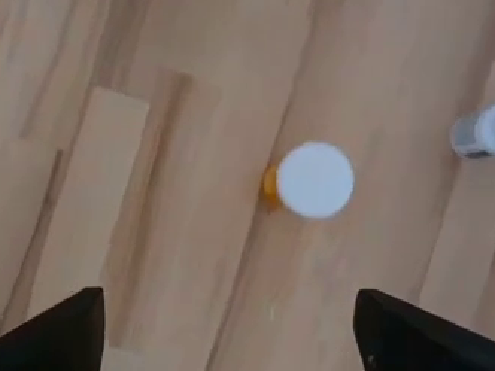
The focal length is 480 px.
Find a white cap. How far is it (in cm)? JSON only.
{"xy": [316, 173], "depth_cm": 28.4}
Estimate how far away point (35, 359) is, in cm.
7.0
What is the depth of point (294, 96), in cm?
34.9
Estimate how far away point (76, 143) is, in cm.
34.1
